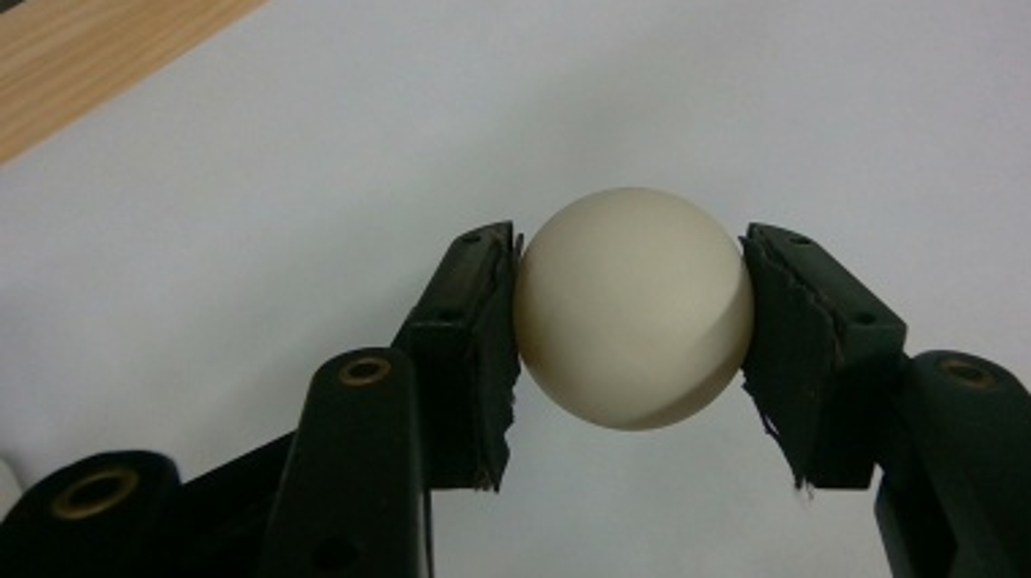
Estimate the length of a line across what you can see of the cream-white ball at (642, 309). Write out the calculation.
True size: about 3.8 cm
Endpoints: (514, 309), (752, 309)
Size in pixels = 752 - 514 = 238 px
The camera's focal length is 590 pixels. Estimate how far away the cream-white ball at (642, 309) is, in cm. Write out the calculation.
Distance from the camera = focal length * true size / size in pixels = 590 * 3.8 / 238 = 9.4 cm
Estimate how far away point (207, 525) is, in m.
0.062
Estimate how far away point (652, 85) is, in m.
0.255
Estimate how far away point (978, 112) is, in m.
0.253
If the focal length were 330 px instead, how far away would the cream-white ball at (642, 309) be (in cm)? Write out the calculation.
Distance from the camera = focal length * true size / size in pixels = 330 * 3.8 / 238 = 5.3 cm
